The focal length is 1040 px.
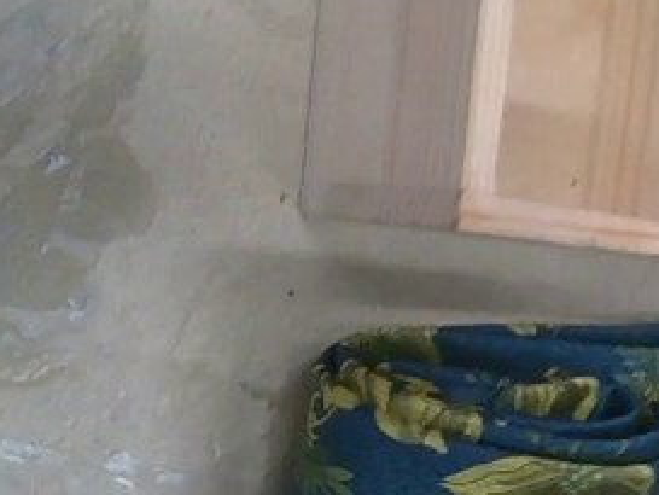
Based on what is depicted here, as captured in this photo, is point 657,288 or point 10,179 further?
point 657,288

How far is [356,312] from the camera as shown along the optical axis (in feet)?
0.73

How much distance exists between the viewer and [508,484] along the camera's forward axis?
177 millimetres

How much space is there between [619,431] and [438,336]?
0.05 meters

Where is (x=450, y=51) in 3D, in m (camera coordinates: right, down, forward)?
(0.020, -0.032, 0.174)

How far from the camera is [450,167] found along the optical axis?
0.560ft

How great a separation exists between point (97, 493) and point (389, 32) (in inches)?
3.91

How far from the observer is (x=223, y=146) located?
0.20 metres

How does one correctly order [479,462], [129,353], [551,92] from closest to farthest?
[479,462]
[129,353]
[551,92]

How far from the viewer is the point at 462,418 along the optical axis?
0.18 metres

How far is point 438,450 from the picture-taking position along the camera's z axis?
0.18m

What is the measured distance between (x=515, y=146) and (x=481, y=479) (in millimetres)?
91

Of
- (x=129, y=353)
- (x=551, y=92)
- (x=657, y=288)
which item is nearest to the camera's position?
(x=129, y=353)

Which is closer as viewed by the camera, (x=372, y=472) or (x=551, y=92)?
(x=372, y=472)

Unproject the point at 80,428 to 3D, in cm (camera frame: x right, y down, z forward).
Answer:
(-4.4, 3.3, 19.5)

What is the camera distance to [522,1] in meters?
0.24

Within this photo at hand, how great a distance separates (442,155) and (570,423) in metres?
0.06

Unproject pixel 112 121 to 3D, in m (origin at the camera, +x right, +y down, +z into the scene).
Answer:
(-0.037, -0.022, 0.195)

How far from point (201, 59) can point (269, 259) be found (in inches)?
1.57

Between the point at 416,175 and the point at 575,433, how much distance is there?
5.6cm

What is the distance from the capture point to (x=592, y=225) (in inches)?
7.16

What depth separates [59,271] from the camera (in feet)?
0.63
